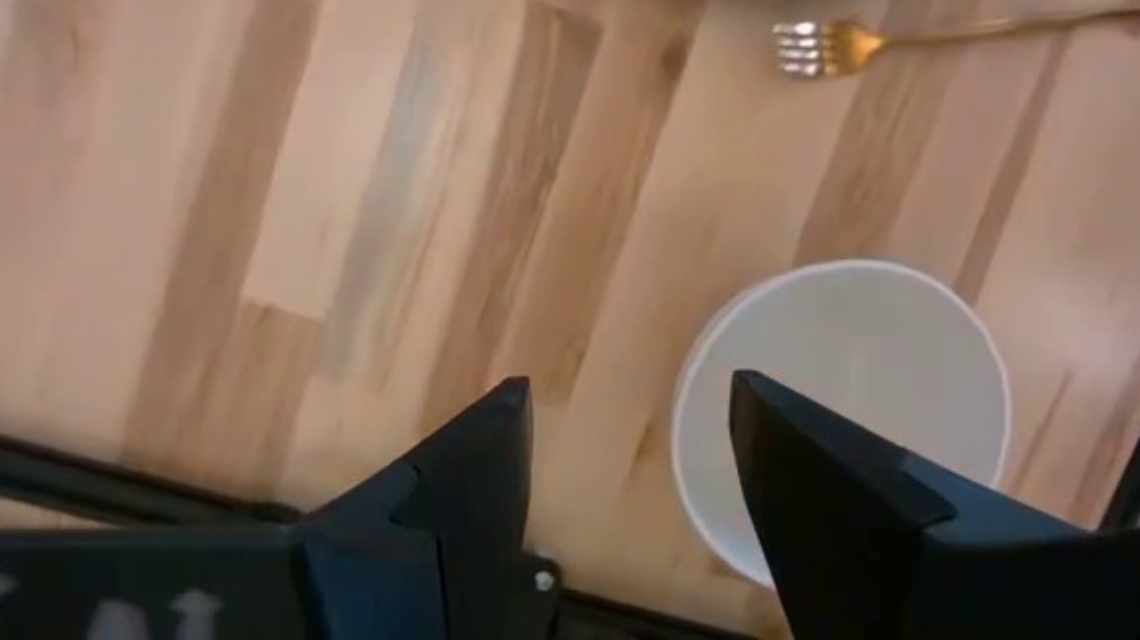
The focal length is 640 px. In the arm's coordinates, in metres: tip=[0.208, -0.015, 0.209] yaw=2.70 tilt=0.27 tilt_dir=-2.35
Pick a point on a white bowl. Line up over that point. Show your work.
White bowl: pixel (855, 329)
Going straight down, the gripper lands at: (552, 287)
Error right in the picture ≈ 0.162 m
Error up in the picture ≈ -0.024 m
Picture right, in the arm's axes = (cos(yaw), sin(yaw)) = (cos(2.70), sin(2.70)) = (-0.904, 0.427)
Picture up, in the arm's axes = (-sin(yaw), cos(yaw)) = (-0.427, -0.904)
Move = error right × picture right + error up × picture up = 0.162 × (-0.904, 0.427) + (-0.024) × (-0.427, -0.904) = (-0.136, 0.091) m
Target = tip + move = (0.208, -0.015) + (-0.136, 0.091) = (0.072, 0.076) m
Length of the move = √((-0.136)² + 0.091²) = 0.164 m
Lined up before the move (within 0.02 m)? 0.164 ≥ 0.02, so no
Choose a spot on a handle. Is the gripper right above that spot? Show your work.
Handle: pixel (1049, 22)
Going straight down, the gripper lands at: (552, 287)
Error right in the picture ≈ 0.258 m
Error up in the picture ≈ 0.137 m
Picture right, in the arm's axes = (cos(yaw), sin(yaw)) = (cos(2.70), sin(2.70)) = (-0.904, 0.427)
Picture up, in the arm's axes = (-sin(yaw), cos(yaw)) = (-0.427, -0.904)
Move = error right × picture right + error up × picture up = 0.258 × (-0.904, 0.427) + 0.137 × (-0.427, -0.904) = (-0.292, -0.014) m
Target = tip + move = (0.208, -0.015) + (-0.292, -0.014) = (-0.084, -0.029) m
Length of the move = √((-0.292)² + (-0.014)²) = 0.292 m
Lined up (within 0.02 m)? 0.292 ≥ 0.02, so no
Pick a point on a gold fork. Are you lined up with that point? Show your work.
Gold fork: pixel (829, 48)
Going straight down, the gripper lands at: (552, 287)
Error right in the picture ≈ 0.140 m
Error up in the picture ≈ 0.120 m
Picture right, in the arm's axes = (cos(yaw), sin(yaw)) = (cos(2.70), sin(2.70)) = (-0.904, 0.427)
Picture up, in the arm's axes = (-sin(yaw), cos(yaw)) = (-0.427, -0.904)
Move = error right × picture right + error up × picture up = 0.140 × (-0.904, 0.427) + 0.120 × (-0.427, -0.904) = (-0.178, -0.049) m
Target = tip + move = (0.208, -0.015) + (-0.178, -0.049) = (0.030, -0.064) m
Length of the move = √((-0.178)² + (-0.049)²) = 0.185 m
Lined up (within 0.02 m)? 0.185 ≥ 0.02, so no
